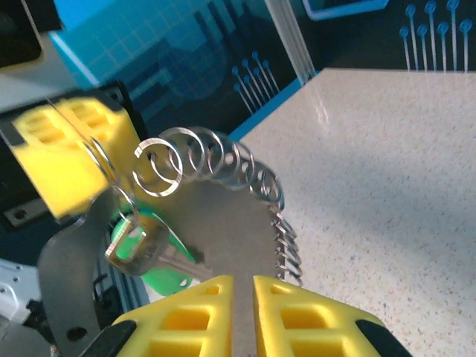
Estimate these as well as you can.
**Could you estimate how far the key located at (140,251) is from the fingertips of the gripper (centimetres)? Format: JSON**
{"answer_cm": 4.5}

